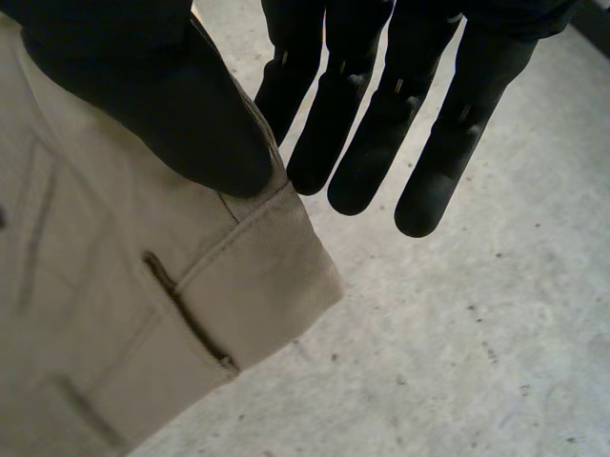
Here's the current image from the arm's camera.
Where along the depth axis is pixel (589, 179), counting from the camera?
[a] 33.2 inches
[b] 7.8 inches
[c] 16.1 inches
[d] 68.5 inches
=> a
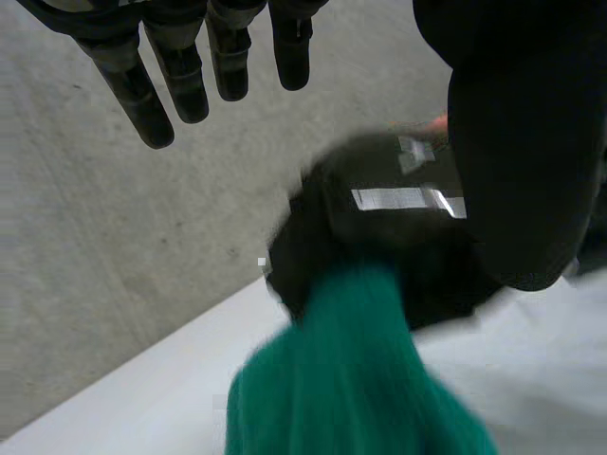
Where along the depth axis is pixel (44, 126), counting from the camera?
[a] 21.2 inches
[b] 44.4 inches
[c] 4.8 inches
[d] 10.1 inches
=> a
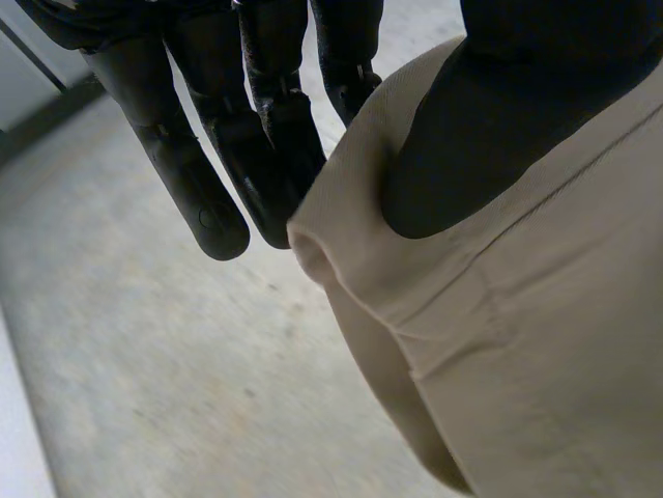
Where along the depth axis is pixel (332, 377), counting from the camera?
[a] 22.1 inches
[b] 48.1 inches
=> a
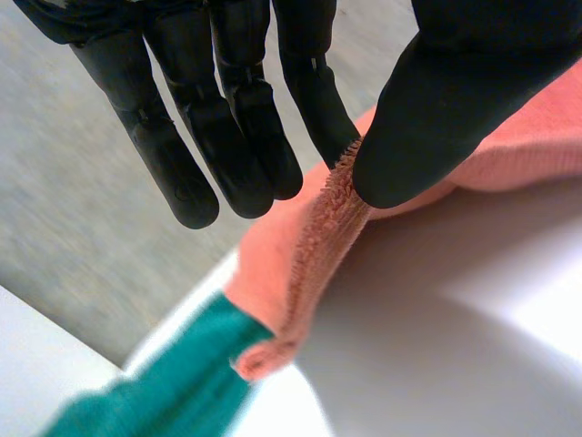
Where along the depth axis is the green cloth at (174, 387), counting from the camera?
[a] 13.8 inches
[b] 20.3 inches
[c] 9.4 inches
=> c
